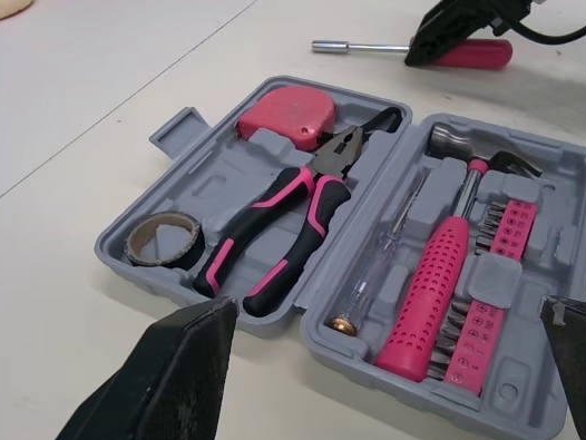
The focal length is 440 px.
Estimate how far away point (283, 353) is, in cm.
21.8
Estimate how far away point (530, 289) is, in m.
0.229
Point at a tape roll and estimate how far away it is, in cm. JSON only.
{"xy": [146, 231], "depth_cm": 25.7}
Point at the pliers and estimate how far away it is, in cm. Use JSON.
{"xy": [318, 181], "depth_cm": 26.8}
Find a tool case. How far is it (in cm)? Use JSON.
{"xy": [221, 172], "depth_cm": 29.2}
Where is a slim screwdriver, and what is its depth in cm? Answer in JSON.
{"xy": [490, 55], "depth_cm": 35.7}
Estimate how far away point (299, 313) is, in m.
0.229
